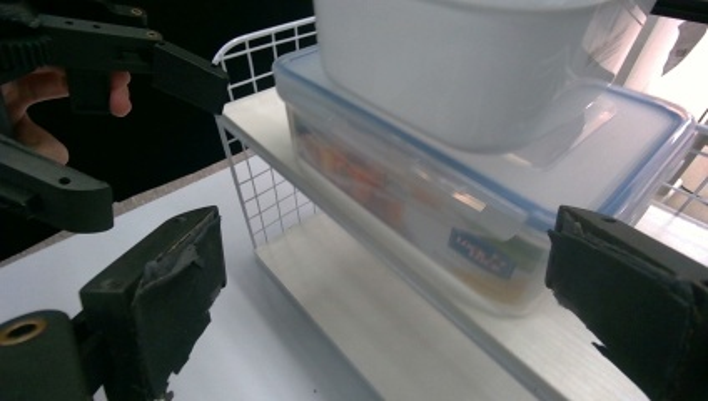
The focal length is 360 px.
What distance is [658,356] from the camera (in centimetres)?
6.3

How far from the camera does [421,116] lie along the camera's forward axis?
148 millimetres

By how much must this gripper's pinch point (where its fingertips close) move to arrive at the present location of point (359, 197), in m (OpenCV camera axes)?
(-0.005, -0.008, 0.097)

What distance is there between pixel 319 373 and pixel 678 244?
29.4cm

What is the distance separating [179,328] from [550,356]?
0.149 meters

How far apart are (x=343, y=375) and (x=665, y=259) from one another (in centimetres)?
32.6

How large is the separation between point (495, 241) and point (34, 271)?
541 mm

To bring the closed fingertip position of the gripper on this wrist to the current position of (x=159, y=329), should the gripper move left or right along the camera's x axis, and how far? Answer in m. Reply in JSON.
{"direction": "left", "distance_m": 0.042}

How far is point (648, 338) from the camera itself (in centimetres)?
6.4

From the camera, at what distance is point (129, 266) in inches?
2.40

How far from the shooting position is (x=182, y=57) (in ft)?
0.608

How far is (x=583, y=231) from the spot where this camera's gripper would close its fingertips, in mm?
53

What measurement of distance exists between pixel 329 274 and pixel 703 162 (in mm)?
1949

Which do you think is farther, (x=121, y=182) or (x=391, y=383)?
(x=121, y=182)

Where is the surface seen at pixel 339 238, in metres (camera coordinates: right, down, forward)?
(-0.017, 0.047, 0.452)

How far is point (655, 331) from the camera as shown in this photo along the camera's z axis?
6.3 centimetres

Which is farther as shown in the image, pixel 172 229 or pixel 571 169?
pixel 571 169

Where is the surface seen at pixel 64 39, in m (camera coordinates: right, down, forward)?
(-0.130, -0.072, 0.162)

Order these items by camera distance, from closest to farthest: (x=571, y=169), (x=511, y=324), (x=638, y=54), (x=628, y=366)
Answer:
(x=628, y=366) → (x=571, y=169) → (x=511, y=324) → (x=638, y=54)

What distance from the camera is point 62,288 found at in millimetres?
421

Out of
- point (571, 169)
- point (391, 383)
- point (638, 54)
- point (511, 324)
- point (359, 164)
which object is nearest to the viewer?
point (571, 169)

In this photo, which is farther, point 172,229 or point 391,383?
point 391,383

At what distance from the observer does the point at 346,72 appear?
17.0 cm

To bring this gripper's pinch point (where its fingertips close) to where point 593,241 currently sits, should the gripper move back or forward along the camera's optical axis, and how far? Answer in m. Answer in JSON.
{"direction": "back", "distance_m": 0.035}

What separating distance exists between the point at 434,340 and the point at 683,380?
0.312 metres

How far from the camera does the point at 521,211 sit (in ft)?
0.405

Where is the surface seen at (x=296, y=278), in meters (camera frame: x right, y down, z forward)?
(-0.064, 0.088, 0.408)
